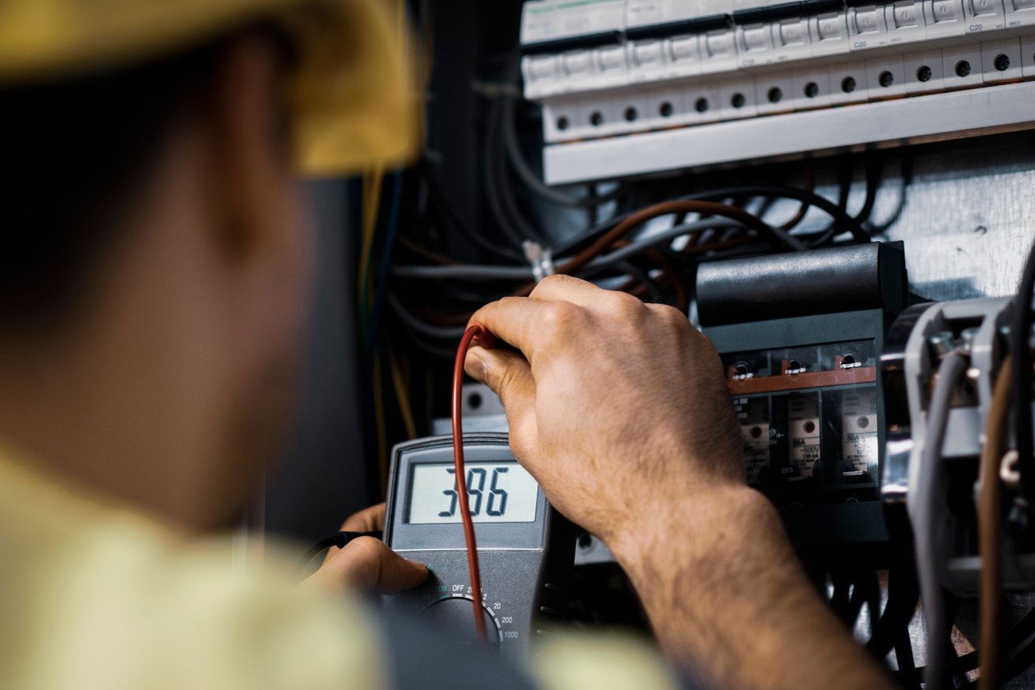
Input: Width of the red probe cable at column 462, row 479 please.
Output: 0.3 cm
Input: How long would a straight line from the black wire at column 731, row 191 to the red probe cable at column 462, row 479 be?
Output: 24.5 cm
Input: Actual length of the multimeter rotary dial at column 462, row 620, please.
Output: 3.8 cm
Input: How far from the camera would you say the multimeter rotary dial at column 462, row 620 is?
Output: 83.9 cm
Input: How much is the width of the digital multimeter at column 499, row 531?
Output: 9.2 cm
